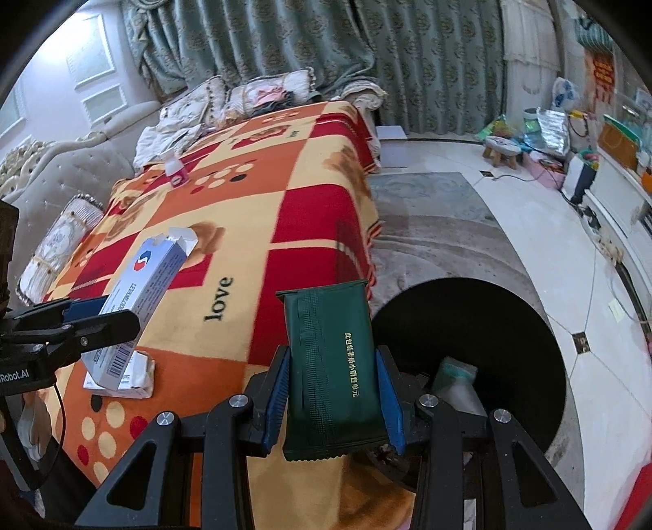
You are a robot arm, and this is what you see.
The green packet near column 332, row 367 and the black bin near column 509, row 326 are 21.7 cm apart.
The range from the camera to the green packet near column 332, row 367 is 10.8 cm.
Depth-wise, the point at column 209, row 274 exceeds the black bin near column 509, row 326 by 6.0 cm.
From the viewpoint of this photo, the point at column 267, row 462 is 14.3 cm away.
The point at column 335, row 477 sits 13.9 cm from the camera.
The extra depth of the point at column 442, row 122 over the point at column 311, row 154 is 115.0 cm.
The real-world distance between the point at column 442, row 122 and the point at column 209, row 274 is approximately 219.5 cm.
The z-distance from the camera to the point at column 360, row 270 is 29.6 cm.
